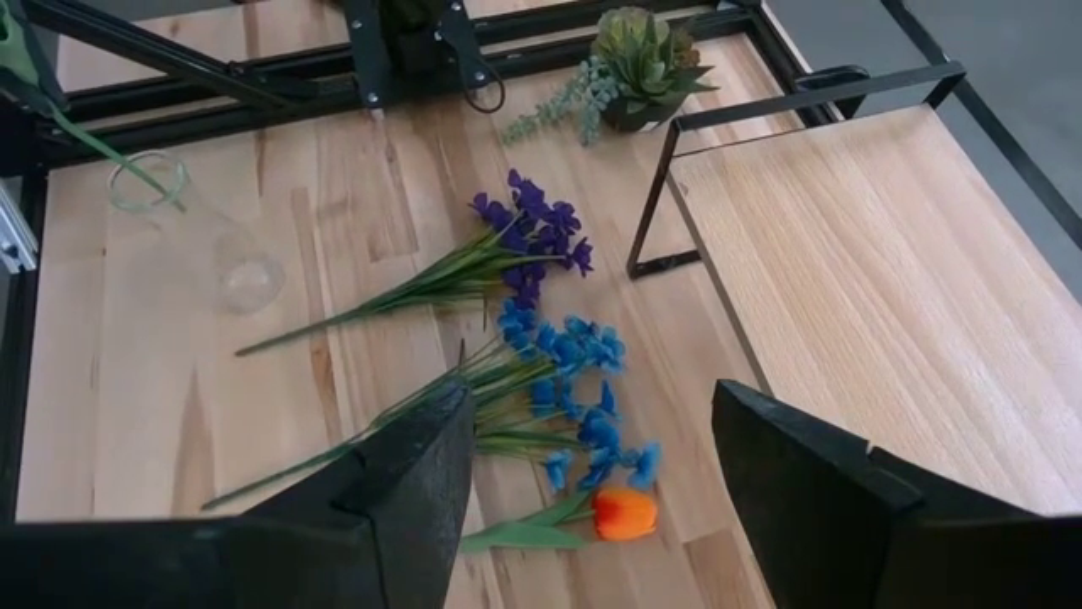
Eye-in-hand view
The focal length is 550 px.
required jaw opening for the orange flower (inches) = 1.7
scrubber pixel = No scrubber in view.
